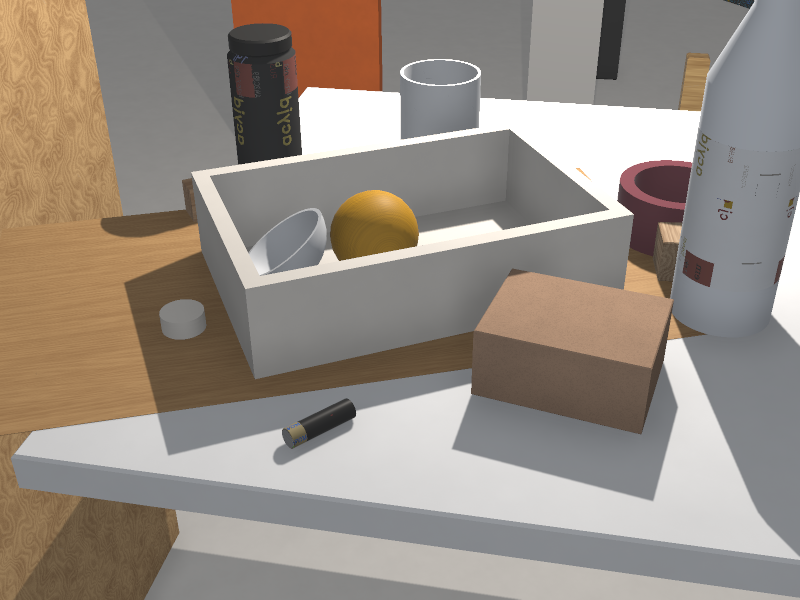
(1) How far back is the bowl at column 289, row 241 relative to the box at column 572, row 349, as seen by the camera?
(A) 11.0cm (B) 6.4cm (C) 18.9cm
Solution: C
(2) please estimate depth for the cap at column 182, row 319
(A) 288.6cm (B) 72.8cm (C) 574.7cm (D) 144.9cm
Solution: B
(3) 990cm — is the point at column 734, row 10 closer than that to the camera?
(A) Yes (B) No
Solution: A
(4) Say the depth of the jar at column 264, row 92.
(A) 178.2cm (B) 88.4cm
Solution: B
